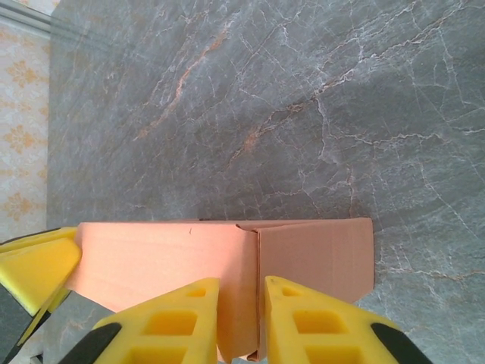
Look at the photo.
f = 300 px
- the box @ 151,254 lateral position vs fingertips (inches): 1.6 left
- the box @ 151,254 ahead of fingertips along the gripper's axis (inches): 1.2
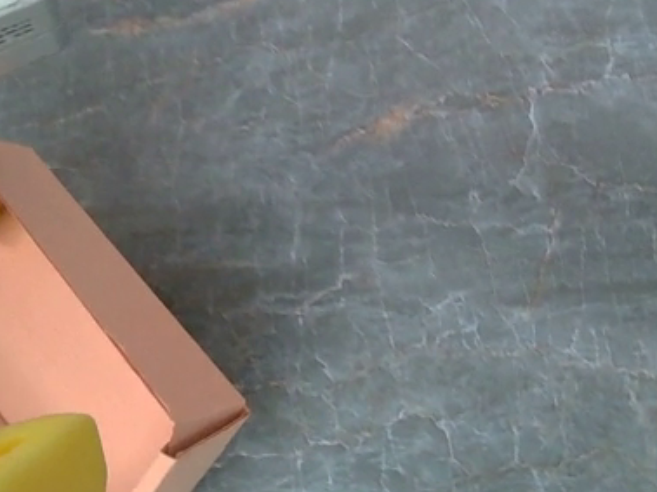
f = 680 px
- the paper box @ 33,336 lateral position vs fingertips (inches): 5.7 left
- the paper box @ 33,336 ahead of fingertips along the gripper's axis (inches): 6.0
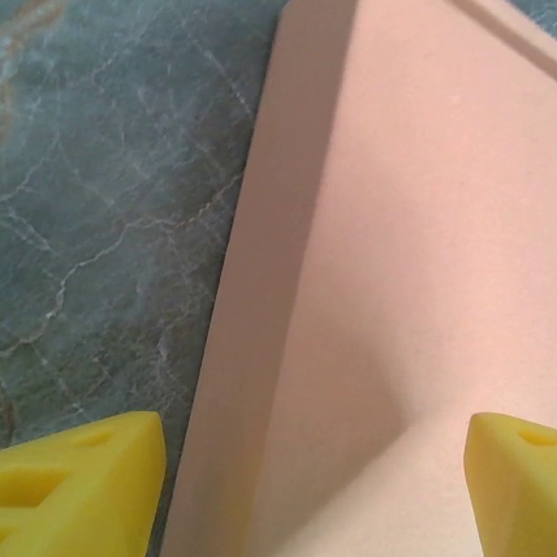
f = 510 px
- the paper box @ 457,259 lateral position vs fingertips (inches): 1.2 right
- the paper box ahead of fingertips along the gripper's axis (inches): 1.1
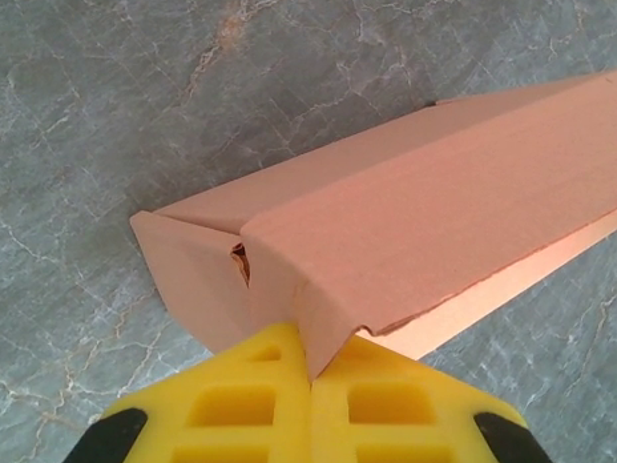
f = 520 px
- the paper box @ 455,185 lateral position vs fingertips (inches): 1.2 right
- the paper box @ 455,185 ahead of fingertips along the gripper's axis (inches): 1.1
